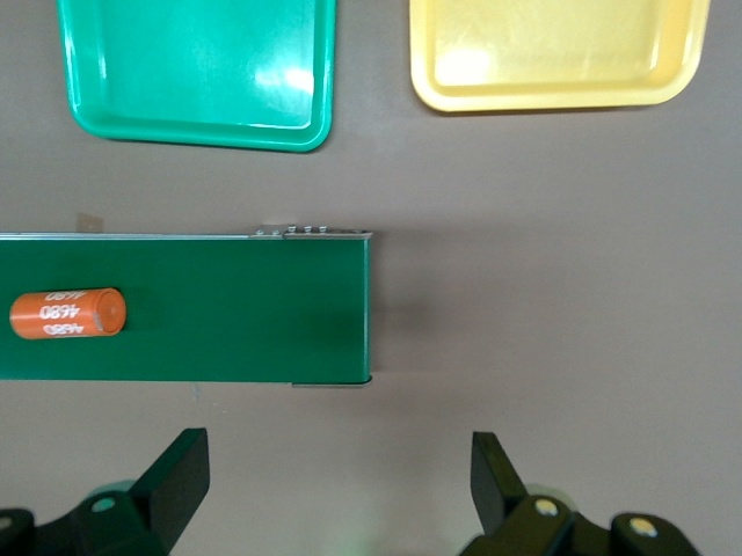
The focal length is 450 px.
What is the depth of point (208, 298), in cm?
43.4
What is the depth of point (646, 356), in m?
0.520
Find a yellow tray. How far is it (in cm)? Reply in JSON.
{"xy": [557, 52], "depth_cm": 43.2}
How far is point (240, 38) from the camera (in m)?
0.434
